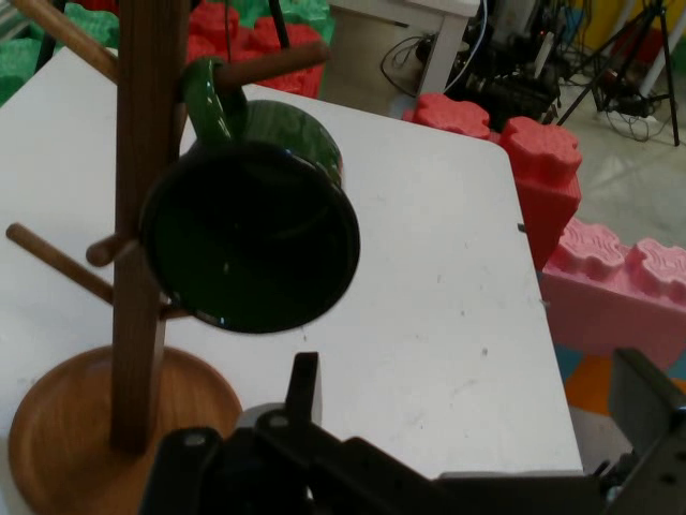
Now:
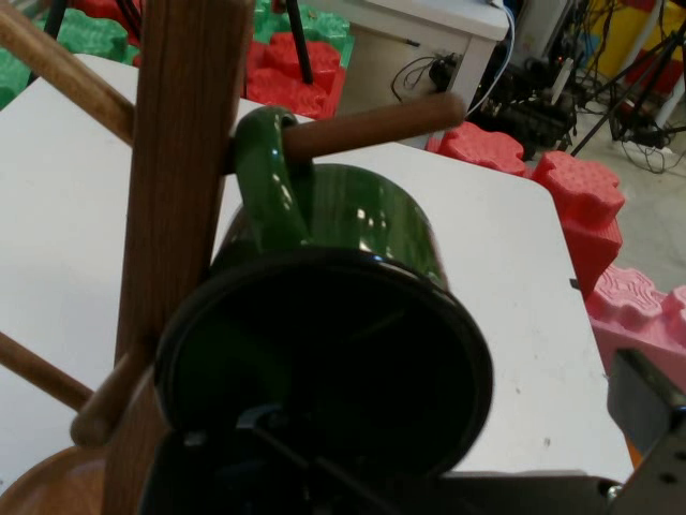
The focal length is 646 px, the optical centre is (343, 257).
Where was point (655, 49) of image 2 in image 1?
[636, 20]
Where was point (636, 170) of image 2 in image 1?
[621, 139]
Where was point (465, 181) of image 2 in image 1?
[429, 144]
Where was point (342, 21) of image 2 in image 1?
[322, 5]
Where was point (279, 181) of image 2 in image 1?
[211, 102]
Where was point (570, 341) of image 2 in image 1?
[513, 274]
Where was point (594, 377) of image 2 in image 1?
[531, 302]
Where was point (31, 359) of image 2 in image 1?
[56, 252]
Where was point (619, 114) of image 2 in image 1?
[602, 84]
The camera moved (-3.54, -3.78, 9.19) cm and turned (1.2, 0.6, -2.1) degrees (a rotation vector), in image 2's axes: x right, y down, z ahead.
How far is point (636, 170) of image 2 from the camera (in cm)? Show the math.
In image 1: (621, 139)
Lens distortion: small
With the camera's turn undone = (621, 139) rotated by (-1.2, -0.6, 2.1) degrees = (616, 163)
Shift in x = 616 - 636 = -20 px
Pixels from centre = 616 - 343 = 273 px
Depth = (focal length * move right - pixels from centre * move ahead) / shift = (646 * (-3.54) - 273 * 9.19) / (-20) = (-2286.84 - 2508.87) / (-20) = -4795.71 / (-20) = 239.8 cm
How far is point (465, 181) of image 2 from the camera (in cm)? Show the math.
In image 1: (429, 144)
Lens distortion: small
With the camera's turn undone = (429, 144) rotated by (-1.2, -0.6, 2.1) degrees = (426, 161)
Shift in x = 426 - 465 = -39 px
Pixels from centre = 426 - 343 = 83 px
Depth = (focal length * move right - pixels from centre * move ahead) / shift = (646 * (-3.54) - 83 * 9.19) / (-39) = (-2286.84 - 762.77) / (-39) = -3049.61 / (-39) = 78.2 cm
